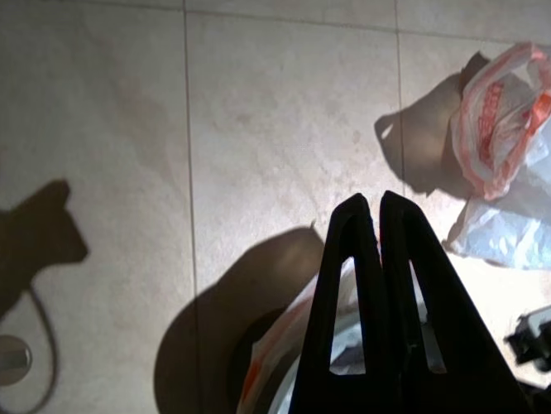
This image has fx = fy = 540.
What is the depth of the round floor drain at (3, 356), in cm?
64.8
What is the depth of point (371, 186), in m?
0.80
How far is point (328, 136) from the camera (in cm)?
77.5
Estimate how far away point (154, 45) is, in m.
0.71
